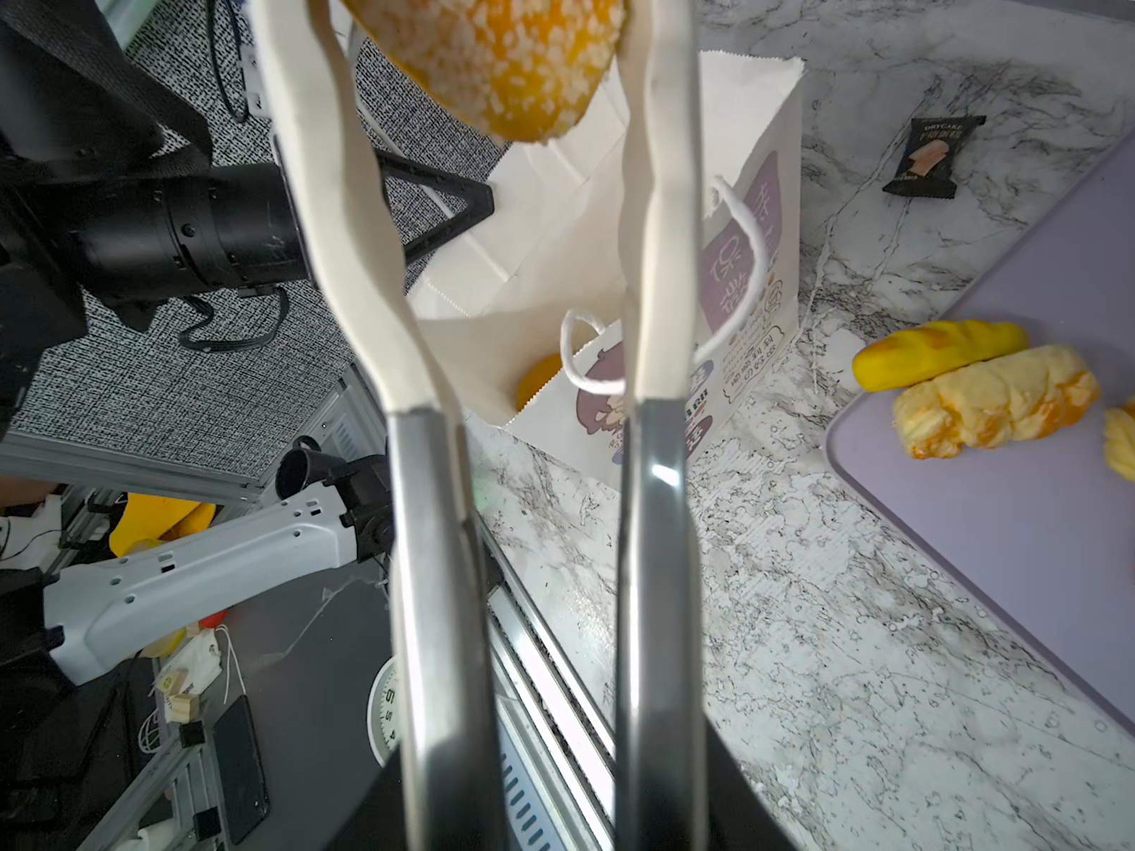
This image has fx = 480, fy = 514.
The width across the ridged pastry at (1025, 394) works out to 5.4 cm.
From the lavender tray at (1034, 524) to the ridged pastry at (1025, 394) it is 9.3 cm.
